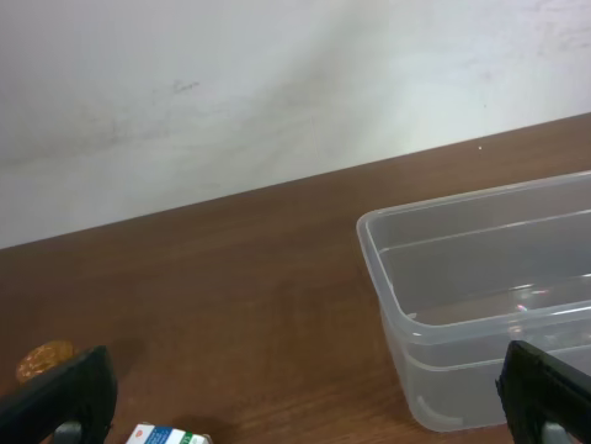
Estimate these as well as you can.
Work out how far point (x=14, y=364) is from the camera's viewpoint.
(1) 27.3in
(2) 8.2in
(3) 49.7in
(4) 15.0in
4
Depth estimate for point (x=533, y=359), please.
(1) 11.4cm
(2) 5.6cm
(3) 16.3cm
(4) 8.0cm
4
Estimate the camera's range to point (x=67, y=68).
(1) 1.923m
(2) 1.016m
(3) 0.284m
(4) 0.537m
4
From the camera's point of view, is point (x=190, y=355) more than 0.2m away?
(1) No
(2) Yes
2
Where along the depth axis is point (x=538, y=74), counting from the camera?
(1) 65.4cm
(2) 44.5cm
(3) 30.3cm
1
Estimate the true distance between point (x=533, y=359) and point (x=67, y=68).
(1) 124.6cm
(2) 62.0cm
2
